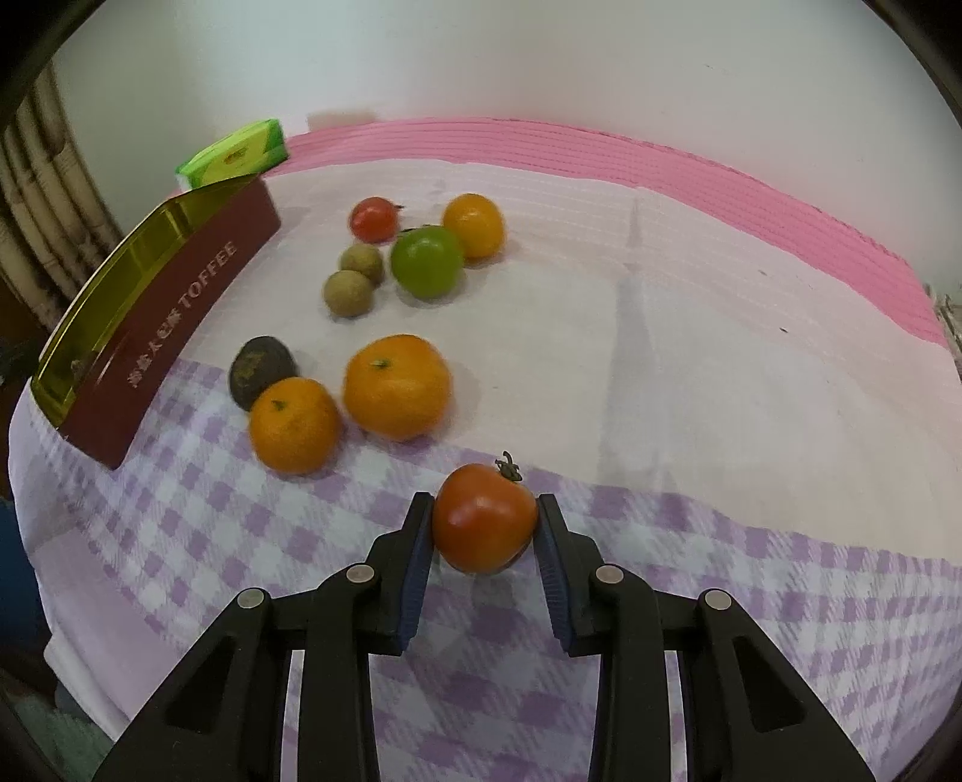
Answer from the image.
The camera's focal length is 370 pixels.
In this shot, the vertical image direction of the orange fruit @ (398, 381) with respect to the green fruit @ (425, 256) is down.
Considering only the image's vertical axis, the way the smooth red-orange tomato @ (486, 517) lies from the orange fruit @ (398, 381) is down.
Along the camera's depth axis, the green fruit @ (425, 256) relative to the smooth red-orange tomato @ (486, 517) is farther.
